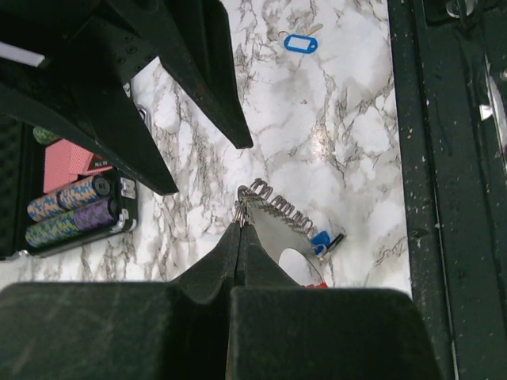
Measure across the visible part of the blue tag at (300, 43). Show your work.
Real size ~ 4.9 cm
Opposite edges: (284, 40), (317, 47)
Size in pixels = sqrt((317 - 284)**2 + (47 - 40)**2) = 34 px
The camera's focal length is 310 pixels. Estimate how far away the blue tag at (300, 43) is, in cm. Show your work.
Depth = focal length * real size / size in pixels = 310 * 4.9 / 34 = 44.7 cm
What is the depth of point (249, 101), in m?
0.436
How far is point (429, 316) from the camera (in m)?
0.297
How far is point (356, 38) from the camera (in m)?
0.395
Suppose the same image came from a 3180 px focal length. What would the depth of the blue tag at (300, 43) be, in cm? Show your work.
Depth = focal length * real size / size in pixels = 3180 * 4.9 / 34 = 458.3 cm
